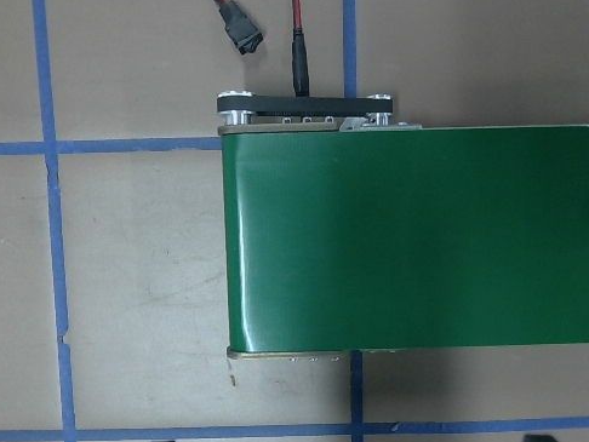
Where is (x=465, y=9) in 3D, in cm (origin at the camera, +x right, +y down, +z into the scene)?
(13.2, -16.3, 44.0)

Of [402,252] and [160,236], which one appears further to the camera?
[160,236]

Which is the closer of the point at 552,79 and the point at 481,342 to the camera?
the point at 481,342

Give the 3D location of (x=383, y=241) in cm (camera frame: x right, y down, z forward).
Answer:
(6.0, 1.4, 37.9)

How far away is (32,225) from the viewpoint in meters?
0.454

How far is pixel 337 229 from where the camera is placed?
37.9cm

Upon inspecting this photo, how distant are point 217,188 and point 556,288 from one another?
0.261 meters

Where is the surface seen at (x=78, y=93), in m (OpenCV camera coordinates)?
(-0.169, -0.099, 0.447)

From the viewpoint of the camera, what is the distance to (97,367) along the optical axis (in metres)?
0.460

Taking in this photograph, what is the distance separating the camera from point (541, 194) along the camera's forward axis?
1.240 feet

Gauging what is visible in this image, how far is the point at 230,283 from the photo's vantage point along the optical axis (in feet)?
1.264

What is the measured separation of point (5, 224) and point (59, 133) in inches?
3.38

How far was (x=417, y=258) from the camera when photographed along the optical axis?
14.95 inches

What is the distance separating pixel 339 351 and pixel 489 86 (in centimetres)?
23.7

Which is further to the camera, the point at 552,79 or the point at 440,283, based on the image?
the point at 552,79

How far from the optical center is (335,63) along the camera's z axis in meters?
0.443

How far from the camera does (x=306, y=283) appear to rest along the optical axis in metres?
0.381

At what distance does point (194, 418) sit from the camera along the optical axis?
1.515 ft

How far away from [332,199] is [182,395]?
21.5 cm

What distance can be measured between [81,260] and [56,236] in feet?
0.091

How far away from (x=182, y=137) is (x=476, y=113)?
23.2 centimetres
